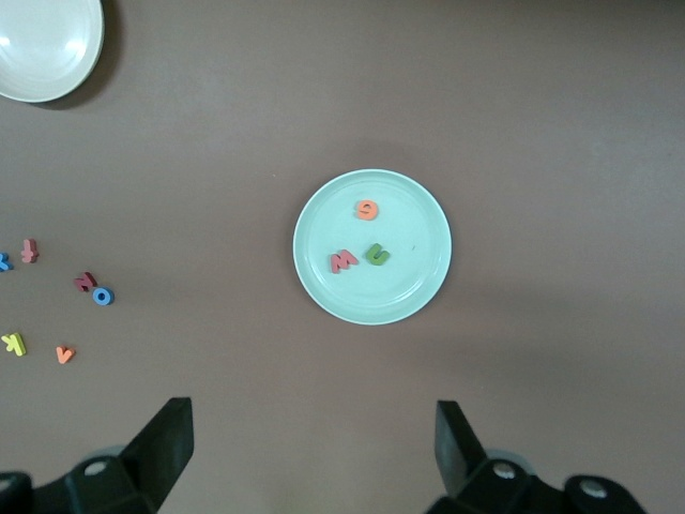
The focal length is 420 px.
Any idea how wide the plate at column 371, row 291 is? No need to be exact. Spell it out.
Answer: Eight inches.
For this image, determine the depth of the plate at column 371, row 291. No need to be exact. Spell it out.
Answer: Twenty-two inches.
